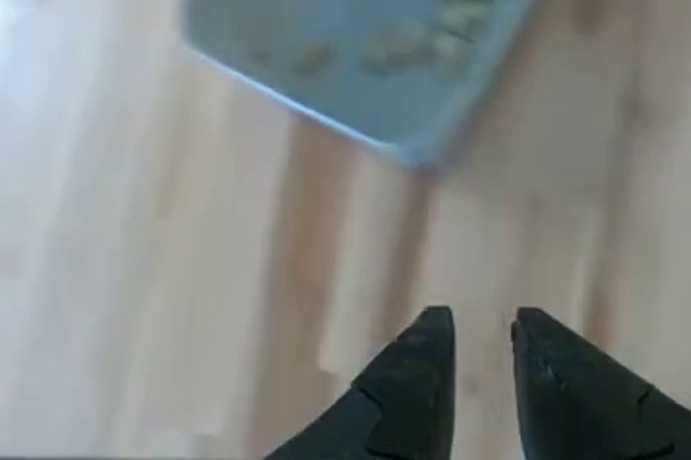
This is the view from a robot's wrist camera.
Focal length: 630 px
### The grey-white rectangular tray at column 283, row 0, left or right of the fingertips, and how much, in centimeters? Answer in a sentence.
For the fingers to line up with the grey-white rectangular tray at column 283, row 0, the hand should shift 9.6 centimeters left.

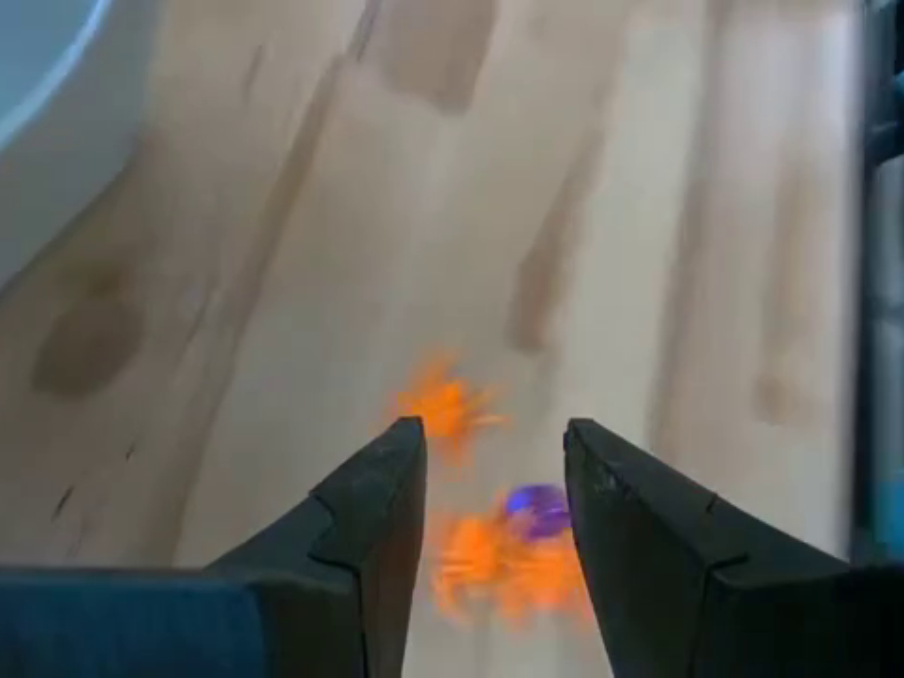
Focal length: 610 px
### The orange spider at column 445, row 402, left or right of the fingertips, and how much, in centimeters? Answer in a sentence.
For the fingers to line up with the orange spider at column 445, row 402, the hand should shift 1.1 centimeters left.

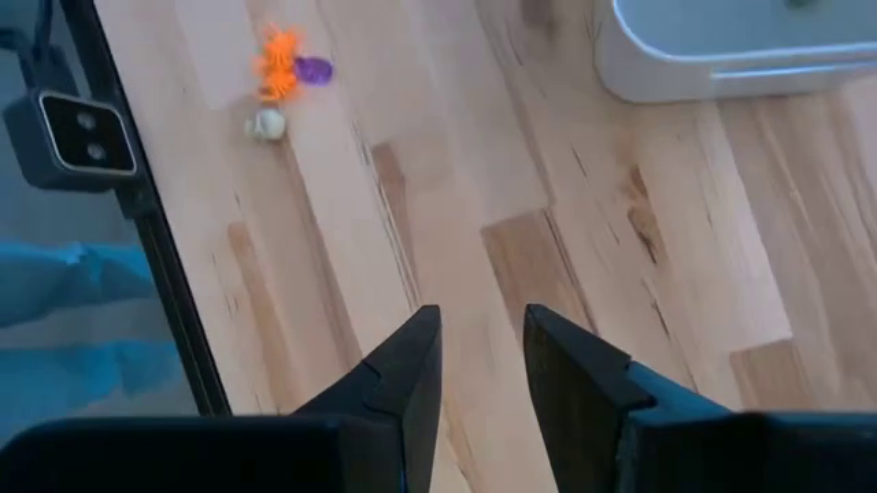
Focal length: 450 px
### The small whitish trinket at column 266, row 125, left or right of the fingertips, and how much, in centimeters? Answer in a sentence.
For the fingers to line up with the small whitish trinket at column 266, row 125, the hand should shift 11.2 centimeters left.

